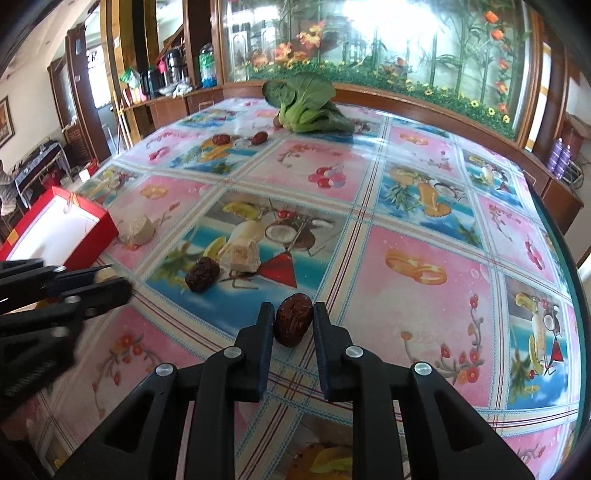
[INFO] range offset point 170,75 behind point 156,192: 88 cm
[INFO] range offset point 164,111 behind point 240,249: 100 cm
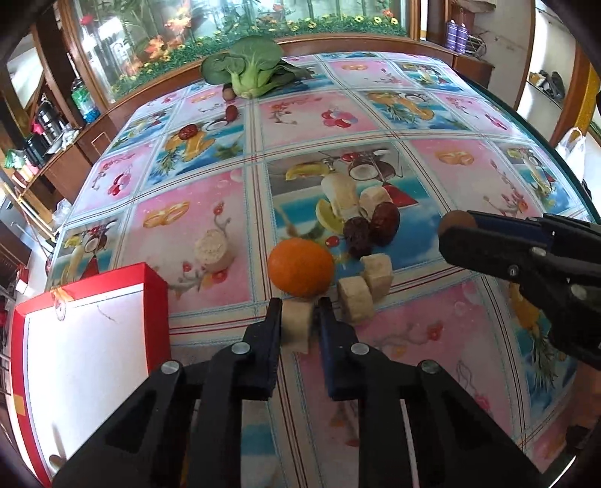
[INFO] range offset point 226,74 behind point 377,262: 14 cm
